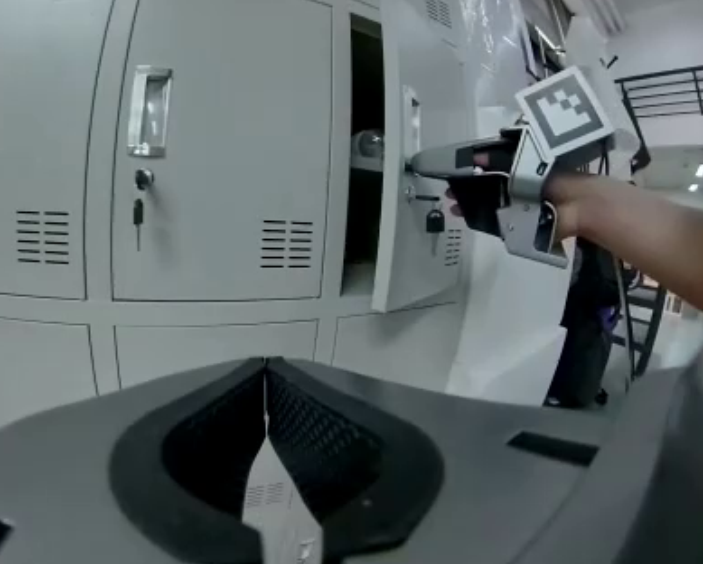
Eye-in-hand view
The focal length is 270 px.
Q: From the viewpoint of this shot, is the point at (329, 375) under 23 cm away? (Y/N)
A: Y
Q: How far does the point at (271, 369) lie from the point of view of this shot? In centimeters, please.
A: Around 10.3 cm.
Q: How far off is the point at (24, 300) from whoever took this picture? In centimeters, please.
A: 16.8 cm.
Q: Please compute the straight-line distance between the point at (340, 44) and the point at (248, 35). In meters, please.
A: It's about 0.134 m.
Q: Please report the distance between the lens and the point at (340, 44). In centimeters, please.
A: 29.7 cm, roughly.
